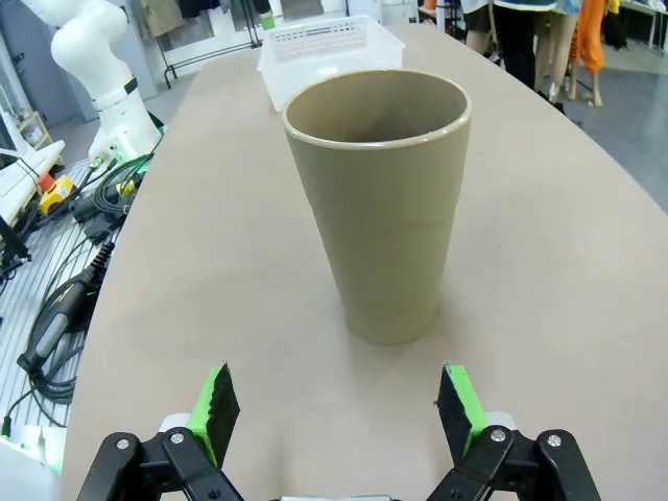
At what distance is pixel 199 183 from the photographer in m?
0.43

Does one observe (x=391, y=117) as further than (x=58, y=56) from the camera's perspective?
No

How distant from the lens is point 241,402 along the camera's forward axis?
239 mm

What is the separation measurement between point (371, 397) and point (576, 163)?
0.35 m

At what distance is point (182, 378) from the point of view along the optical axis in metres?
0.26

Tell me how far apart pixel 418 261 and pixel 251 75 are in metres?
0.66

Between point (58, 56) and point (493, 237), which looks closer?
point (493, 237)

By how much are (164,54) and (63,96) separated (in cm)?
134.0

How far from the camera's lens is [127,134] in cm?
73.1

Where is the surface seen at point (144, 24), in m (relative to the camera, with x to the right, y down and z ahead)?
(-1.885, -2.347, 2.849)

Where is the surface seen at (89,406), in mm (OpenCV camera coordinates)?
(-198, 114, 243)

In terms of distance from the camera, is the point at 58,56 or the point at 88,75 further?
the point at 88,75

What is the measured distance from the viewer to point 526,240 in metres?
0.30

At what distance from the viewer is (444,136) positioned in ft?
0.45

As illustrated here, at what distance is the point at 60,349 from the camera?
46.2cm

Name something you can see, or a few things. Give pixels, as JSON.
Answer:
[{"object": "power strip", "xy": [56, 303]}]

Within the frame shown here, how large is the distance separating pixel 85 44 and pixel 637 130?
3.01 m

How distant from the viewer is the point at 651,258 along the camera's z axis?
263 mm
